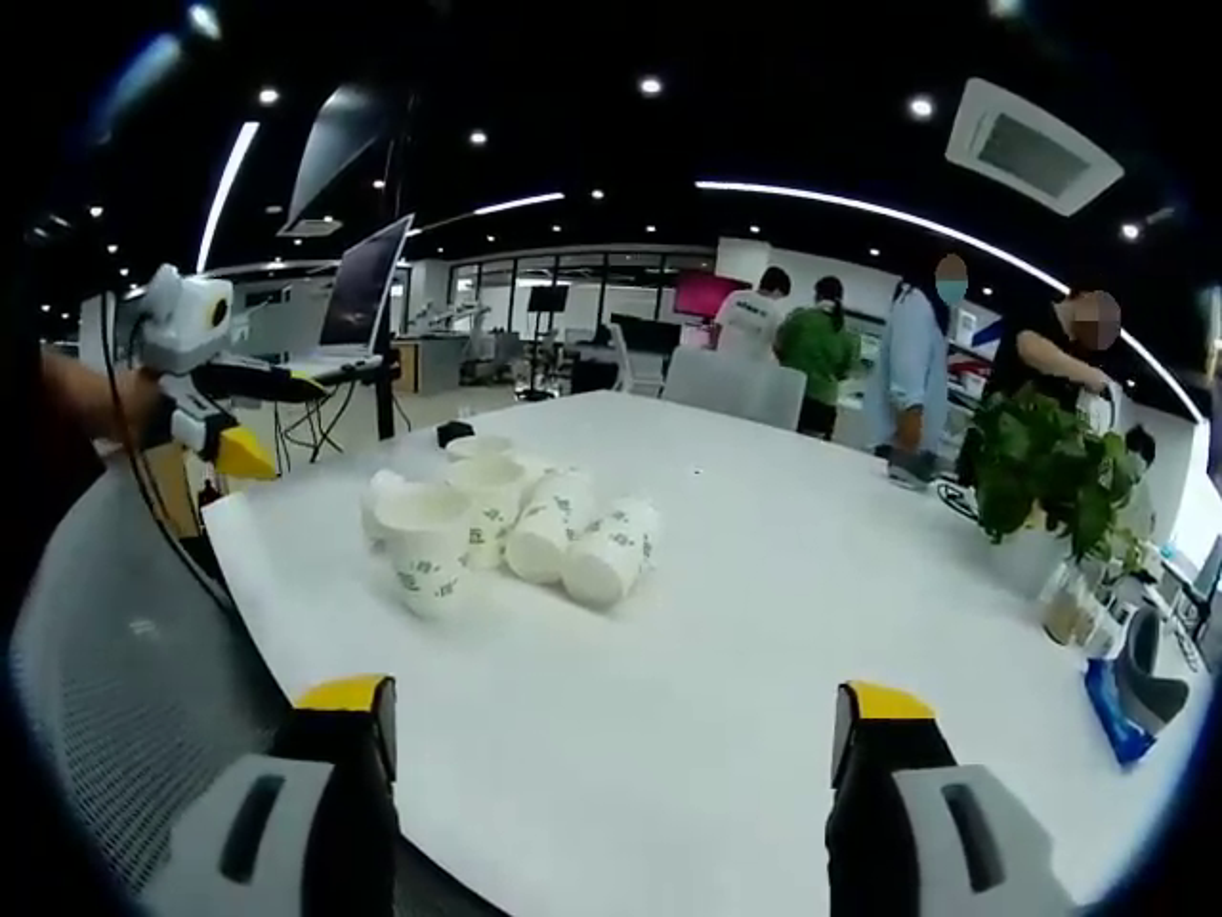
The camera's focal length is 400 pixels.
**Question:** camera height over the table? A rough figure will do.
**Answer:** around 21 cm

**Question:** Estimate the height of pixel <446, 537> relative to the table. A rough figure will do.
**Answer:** around 8 cm

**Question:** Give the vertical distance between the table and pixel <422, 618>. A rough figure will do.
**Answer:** around 0 cm

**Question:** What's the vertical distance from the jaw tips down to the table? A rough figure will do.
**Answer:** around 11 cm

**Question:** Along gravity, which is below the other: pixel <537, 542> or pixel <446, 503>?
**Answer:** pixel <537, 542>

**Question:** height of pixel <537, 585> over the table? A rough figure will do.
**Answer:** around 0 cm

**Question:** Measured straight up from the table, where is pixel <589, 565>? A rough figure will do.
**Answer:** around 4 cm

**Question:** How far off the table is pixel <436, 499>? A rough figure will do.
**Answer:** around 8 cm

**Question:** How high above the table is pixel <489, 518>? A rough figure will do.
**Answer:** around 5 cm

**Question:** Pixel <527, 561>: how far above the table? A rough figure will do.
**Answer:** around 2 cm

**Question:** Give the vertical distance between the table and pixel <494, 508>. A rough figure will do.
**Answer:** around 6 cm

